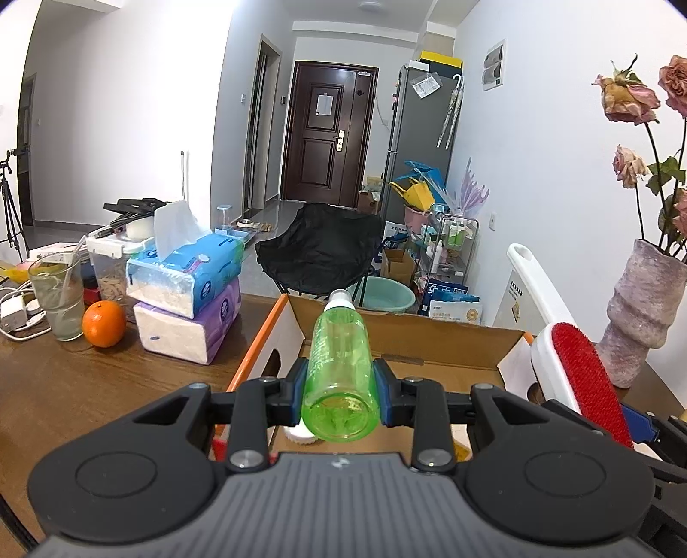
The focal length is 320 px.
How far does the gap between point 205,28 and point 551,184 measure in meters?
2.690

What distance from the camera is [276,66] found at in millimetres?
3210

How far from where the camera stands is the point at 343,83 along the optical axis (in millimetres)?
3838

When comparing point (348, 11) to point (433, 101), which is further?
point (348, 11)

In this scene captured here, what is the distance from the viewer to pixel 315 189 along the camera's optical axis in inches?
177.68

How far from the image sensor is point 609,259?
718 mm

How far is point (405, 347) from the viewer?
0.406 meters

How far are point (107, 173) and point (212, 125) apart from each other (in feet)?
4.117

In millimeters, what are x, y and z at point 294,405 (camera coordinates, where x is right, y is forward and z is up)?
(-15, 98, -38)

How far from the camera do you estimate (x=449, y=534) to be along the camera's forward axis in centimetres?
3.8

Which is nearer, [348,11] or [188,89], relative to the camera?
[188,89]

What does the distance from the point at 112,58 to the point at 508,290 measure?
12.151ft

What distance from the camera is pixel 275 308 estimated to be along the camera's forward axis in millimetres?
354

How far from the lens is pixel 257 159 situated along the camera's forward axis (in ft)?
11.469

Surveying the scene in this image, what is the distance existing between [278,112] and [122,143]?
2.134m

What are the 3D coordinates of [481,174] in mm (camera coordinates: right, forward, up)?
(919, 1880, 738)

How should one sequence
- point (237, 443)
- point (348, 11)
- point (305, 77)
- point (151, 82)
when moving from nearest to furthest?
point (237, 443)
point (151, 82)
point (348, 11)
point (305, 77)

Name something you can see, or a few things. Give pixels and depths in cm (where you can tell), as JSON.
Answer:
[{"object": "white cap", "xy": [340, 300]}, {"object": "brown wooden tabletop", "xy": [86, 386], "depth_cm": 27.0}, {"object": "clear drinking glass", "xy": [58, 300]}, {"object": "small white round lid", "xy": [298, 434], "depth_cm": 26.5}, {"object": "orange fruit", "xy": [104, 323], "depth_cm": 31.9}]
